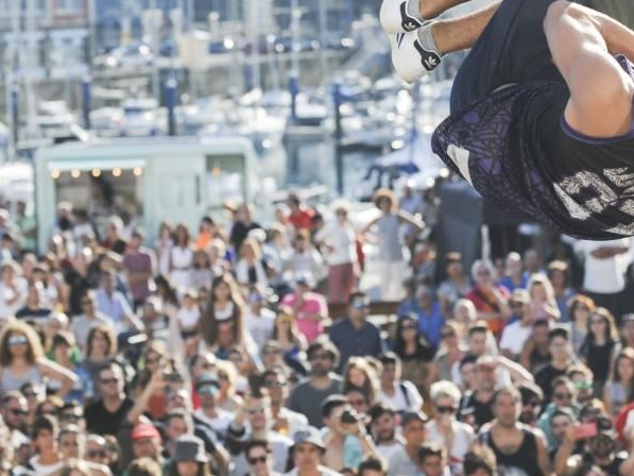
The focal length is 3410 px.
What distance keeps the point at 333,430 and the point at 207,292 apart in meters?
6.08

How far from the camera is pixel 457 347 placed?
22.3m

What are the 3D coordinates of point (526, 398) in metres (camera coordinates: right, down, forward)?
(1.18, 0.91, 19.23)

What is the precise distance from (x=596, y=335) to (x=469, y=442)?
3.75 metres

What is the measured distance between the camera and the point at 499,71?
8696 mm

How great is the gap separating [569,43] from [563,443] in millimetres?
10671

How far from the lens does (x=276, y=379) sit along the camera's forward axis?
19127 mm

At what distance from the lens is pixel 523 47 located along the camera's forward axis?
28.0 feet

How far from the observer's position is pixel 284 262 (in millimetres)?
31779

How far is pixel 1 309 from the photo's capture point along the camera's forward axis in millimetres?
26091

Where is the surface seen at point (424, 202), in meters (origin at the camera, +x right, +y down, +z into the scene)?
(1.11, -0.37, 35.25)

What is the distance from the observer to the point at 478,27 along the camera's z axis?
946 cm

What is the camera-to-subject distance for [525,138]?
8340mm

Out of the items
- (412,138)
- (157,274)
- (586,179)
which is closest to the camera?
(586,179)

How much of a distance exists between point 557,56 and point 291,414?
37.6ft

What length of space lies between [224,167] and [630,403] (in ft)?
77.0

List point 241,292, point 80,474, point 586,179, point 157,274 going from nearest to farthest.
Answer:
1. point 586,179
2. point 80,474
3. point 241,292
4. point 157,274

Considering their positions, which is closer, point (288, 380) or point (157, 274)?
point (288, 380)

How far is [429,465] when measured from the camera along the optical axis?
17505mm

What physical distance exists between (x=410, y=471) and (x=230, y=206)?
1789 cm

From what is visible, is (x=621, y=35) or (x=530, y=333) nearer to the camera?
(x=621, y=35)

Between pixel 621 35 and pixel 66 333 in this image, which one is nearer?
pixel 621 35

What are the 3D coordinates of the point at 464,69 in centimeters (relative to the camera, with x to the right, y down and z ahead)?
(39, -44, 895)
